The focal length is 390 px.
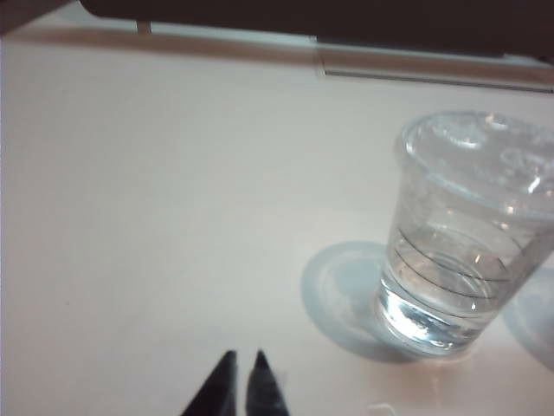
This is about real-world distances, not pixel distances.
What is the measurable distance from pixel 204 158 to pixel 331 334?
0.225 meters

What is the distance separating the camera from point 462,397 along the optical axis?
0.720 ft

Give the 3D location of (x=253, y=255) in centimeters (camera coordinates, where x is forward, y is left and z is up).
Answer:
(29.3, 2.3, -3.4)

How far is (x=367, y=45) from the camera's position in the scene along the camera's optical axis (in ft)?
2.407

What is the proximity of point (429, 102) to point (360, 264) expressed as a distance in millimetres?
356

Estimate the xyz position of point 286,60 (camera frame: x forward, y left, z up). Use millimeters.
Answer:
(647, -4, 244)

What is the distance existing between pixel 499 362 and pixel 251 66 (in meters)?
0.520

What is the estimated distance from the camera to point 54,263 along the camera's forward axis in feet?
0.888

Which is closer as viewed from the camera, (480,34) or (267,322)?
(267,322)

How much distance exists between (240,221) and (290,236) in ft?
0.143

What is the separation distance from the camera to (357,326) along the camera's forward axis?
25.1cm

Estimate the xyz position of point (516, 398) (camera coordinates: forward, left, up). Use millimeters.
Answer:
(222, -131, -107)

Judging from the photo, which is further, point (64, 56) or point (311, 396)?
point (64, 56)

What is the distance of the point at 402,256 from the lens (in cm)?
21.1

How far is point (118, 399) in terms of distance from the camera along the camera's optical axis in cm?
20.3

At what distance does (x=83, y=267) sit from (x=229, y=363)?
125 mm

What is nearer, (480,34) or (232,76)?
(232,76)

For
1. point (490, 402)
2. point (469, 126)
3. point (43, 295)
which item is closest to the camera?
point (469, 126)

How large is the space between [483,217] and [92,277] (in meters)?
0.237

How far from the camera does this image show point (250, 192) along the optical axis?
35.4cm

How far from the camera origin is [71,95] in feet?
1.564

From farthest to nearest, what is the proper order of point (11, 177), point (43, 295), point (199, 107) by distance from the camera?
point (199, 107)
point (11, 177)
point (43, 295)

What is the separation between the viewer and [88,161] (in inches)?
14.58
